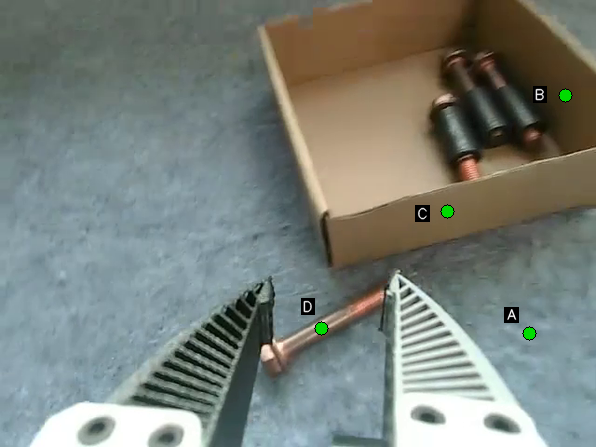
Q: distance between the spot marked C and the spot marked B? My estimate is 10.3 centimeters.
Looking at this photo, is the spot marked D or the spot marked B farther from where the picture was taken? That would be the spot marked B.
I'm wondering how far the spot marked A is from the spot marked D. Best guess: 9.1 centimeters.
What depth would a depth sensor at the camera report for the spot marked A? 18.6 centimeters or so.
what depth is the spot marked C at Close to 19.1 centimeters.
